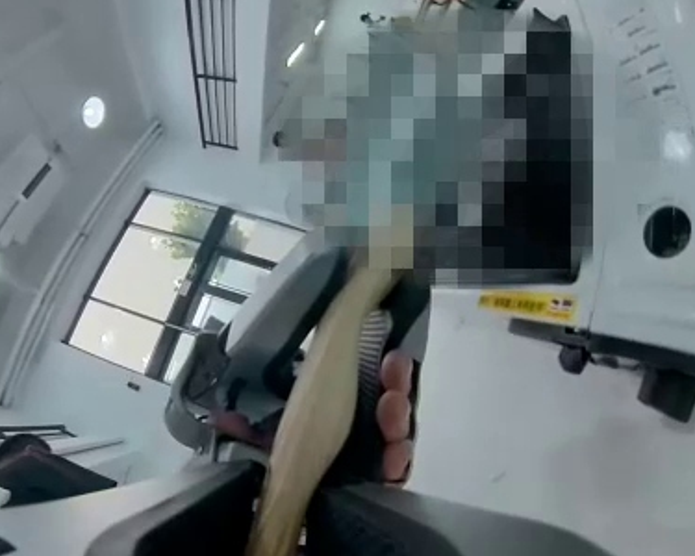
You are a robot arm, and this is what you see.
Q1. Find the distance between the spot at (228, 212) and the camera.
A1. 4671 mm

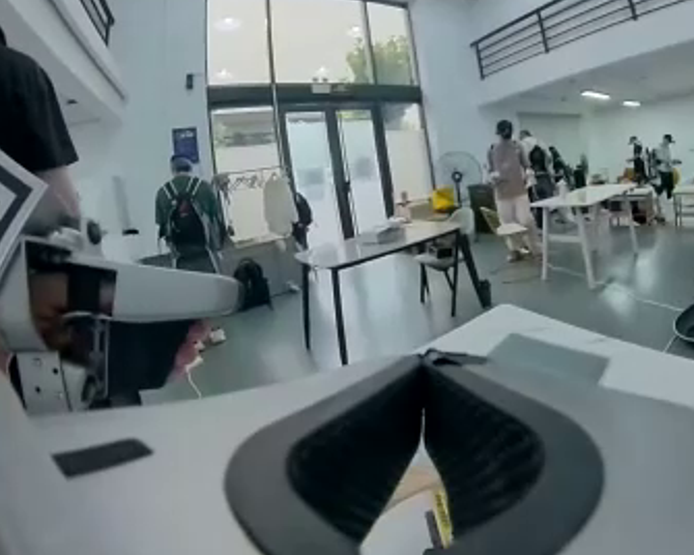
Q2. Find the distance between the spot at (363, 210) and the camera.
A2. 4462 mm

